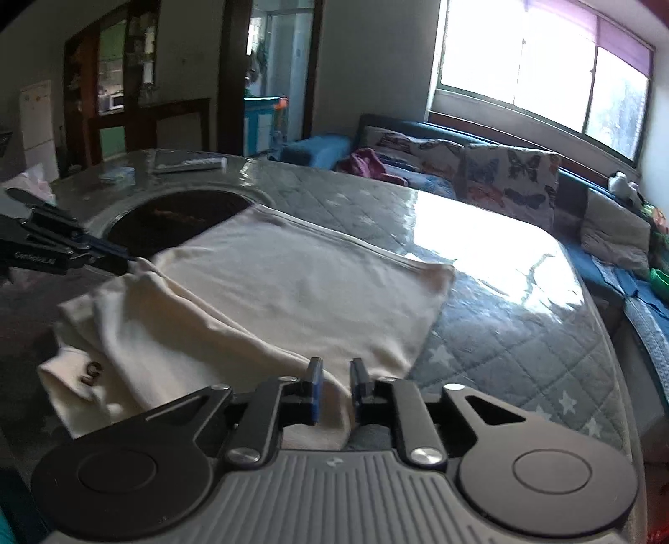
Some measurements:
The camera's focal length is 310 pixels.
Compute the depth of the quilted grey table near [523, 335] in camera coordinates. Measure in centimeters. Roughly is fine. Leave out the unit. 27
If you measured straight from the quilted grey table near [523, 335] to point [517, 65] with a ruler, what would you get, in centimeters? Roughly is fine. Leave out the unit. 280
what depth is point [296, 32] at
Measure in centimeters. Roughly is fine. Leave out the unit. 317
Please report the distance between the lens and point [244, 228]. Measure in centimeters. Roughly is fine. Leave out the unit. 37
Point [517, 65] is further than point [596, 231] by how much, in centimeters? Roughly is fine. Leave out the unit. 36
